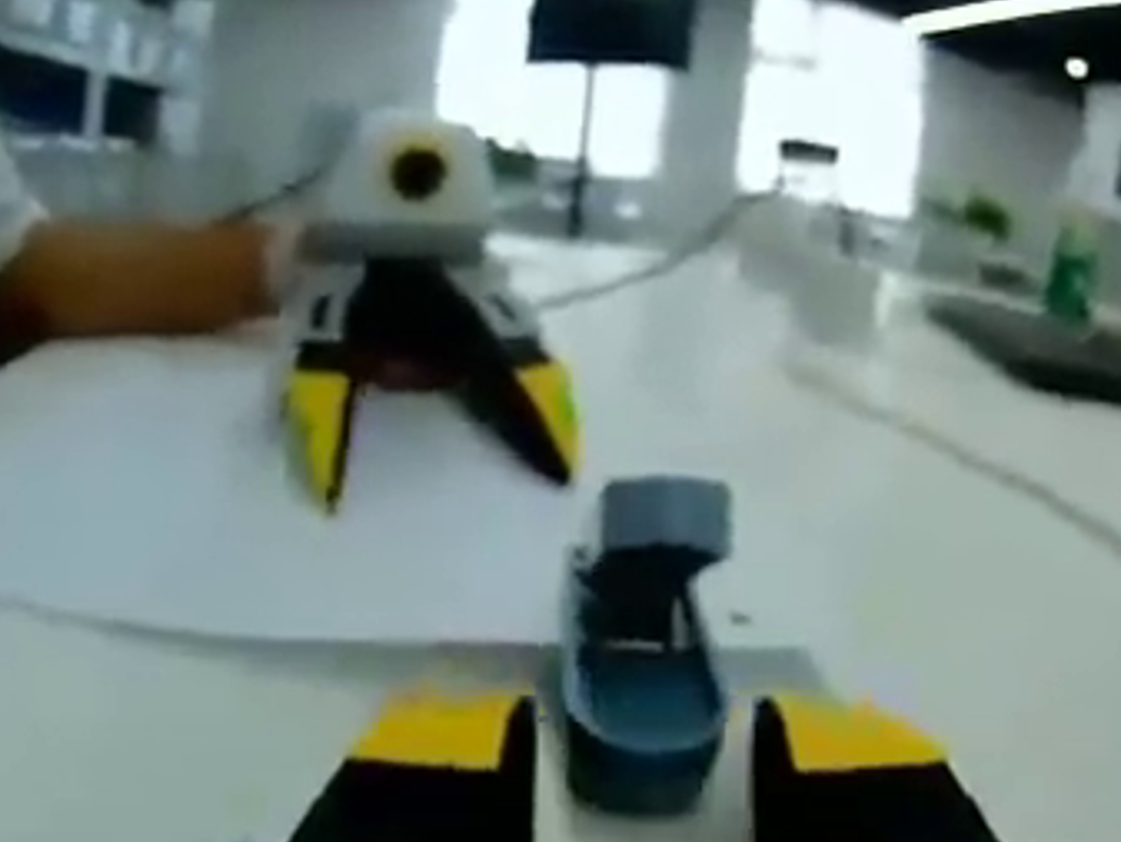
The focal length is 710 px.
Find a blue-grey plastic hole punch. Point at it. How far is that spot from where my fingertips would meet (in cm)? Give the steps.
Where the fingertips would meet: at (688, 671), depth: about 12.8 cm
Blue-grey plastic hole punch: at (640, 667), depth: about 12.1 cm
Ahead = object depth - fingertip depth = 12.1 - 12.8 = -0.7 cm
Right of the fingertips: about -0.9 cm
Down from the fingertips: about -0.4 cm
Straight-line distance = sqrt(ahead^2 + right^2 + down^2) = sqrt((-0.7)^2 + (-0.9)^2 + (-0.4)^2) = 1.2 cm
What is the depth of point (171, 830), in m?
0.082
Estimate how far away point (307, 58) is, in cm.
377.0
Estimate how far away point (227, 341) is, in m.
0.380
